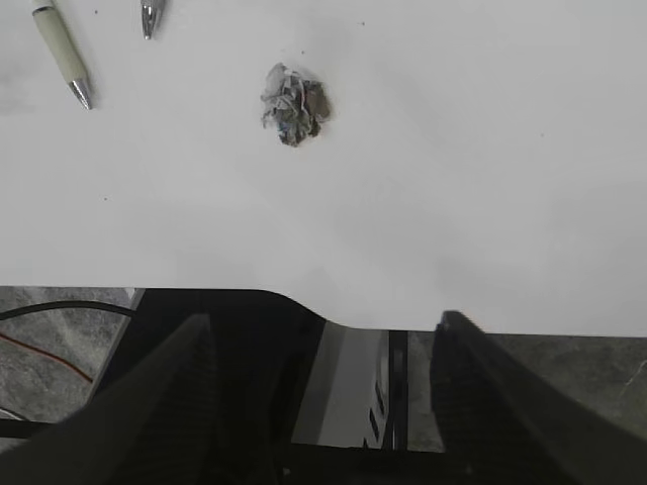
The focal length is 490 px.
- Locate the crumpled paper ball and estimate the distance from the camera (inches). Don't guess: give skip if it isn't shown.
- (294, 106), 9.7 inches
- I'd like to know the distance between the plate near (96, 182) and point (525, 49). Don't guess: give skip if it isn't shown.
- skip
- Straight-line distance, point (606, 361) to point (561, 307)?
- 35.6 inches
